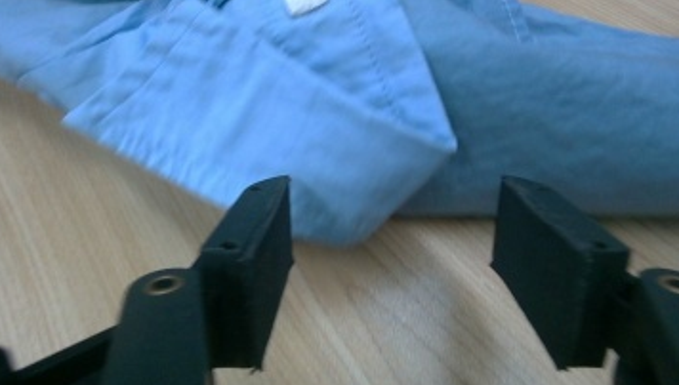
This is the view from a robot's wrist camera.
Q1. At what distance from the camera does point (178, 302) appear?
A1. About 6.3 cm

Q2. point (512, 189) or point (334, 212) nearer to camera
A2. Point (512, 189)

Q3. how far away is point (300, 313) from point (178, 302)
A3. About 7.2 cm

Q4. Point (300, 313) is how far from the camera?
A4. About 13.0 cm

Q5. How far does the camera sit from point (563, 315)?
A5. About 7.2 cm

Q6. Check whether the distance from the camera to point (473, 155) exceeds 4.6 cm.
A6. Yes

Q7. Roughly how far is point (563, 315) from point (401, 326) in the actual scene?
A7. About 6.0 cm

Q8. Please compute the straight-line distance between point (473, 155) and point (512, 189).
A8. About 2.2 cm

